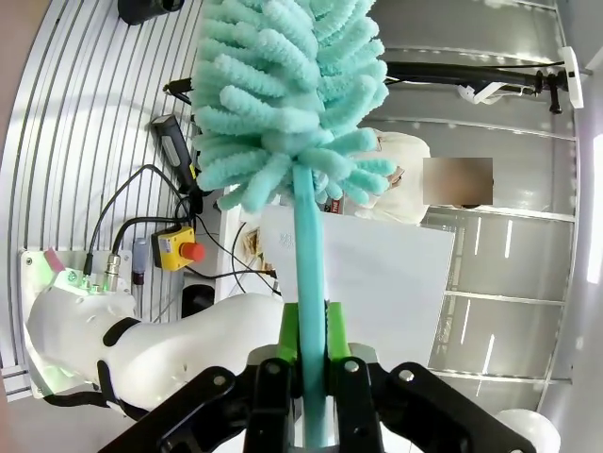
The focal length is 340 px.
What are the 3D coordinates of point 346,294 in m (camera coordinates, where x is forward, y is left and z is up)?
(0.567, -0.065, -0.089)

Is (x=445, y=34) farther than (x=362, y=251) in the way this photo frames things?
Yes

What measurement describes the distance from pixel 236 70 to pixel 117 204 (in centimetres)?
39.1

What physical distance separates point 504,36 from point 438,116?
107.4cm

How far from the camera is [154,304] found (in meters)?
0.518

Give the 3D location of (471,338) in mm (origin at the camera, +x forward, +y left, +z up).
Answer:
(2112, -1136, -667)

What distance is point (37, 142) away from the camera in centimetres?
28.5

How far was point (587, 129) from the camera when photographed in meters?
1.693

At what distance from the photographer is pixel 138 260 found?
18.43 inches

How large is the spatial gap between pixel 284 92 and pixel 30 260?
0.359 metres

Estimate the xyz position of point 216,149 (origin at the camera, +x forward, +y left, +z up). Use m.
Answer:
(0.140, 0.040, 0.040)

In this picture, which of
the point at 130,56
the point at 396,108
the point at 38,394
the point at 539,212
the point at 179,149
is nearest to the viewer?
the point at 38,394

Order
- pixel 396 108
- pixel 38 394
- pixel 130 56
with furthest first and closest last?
1. pixel 396 108
2. pixel 130 56
3. pixel 38 394

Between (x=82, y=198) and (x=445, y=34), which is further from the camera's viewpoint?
(x=445, y=34)

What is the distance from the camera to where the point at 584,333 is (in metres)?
1.632

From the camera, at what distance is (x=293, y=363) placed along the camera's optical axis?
10.9 cm

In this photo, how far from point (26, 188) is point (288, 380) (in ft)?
1.207

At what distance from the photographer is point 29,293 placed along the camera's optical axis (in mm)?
298

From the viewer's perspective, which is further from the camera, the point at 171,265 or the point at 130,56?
the point at 171,265

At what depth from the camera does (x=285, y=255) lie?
56.7cm

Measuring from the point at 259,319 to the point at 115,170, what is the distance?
309mm

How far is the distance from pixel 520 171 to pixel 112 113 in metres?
2.335

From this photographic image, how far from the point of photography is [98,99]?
363 mm
